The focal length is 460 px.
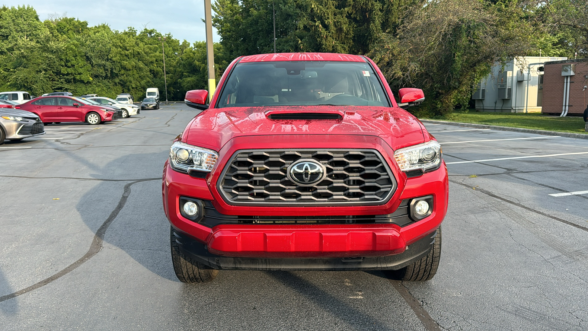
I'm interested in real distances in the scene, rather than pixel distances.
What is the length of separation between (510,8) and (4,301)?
1070 inches

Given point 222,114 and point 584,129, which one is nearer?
point 222,114

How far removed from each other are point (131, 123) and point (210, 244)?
23.8 meters

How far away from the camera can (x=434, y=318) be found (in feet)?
9.91

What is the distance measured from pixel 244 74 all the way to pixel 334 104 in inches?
41.3

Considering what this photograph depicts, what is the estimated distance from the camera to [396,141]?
9.88ft

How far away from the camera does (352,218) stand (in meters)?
2.91

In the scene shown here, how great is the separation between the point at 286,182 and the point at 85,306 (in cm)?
170

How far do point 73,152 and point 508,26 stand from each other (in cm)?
2227

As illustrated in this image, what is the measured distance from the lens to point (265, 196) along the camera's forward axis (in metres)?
2.87

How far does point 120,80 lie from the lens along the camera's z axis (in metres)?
68.6

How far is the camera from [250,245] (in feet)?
9.31

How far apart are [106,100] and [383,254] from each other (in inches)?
1242

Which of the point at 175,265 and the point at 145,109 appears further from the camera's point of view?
the point at 145,109

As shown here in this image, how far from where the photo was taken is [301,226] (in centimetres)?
288

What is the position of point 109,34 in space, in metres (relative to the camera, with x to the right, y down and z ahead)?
(-30.37, -21.58, 76.02)

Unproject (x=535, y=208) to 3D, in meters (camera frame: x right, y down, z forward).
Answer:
(3.03, 0.54, 5.81)

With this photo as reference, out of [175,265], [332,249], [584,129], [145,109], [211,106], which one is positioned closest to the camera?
[332,249]

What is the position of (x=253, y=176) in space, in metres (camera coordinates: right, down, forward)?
(-0.25, 0.07, 2.87)

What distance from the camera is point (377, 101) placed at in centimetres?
433

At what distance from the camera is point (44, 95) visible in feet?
83.3

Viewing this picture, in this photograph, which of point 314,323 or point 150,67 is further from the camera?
point 150,67

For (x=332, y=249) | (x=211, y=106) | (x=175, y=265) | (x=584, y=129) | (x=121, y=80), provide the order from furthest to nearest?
(x=121, y=80)
(x=584, y=129)
(x=211, y=106)
(x=175, y=265)
(x=332, y=249)
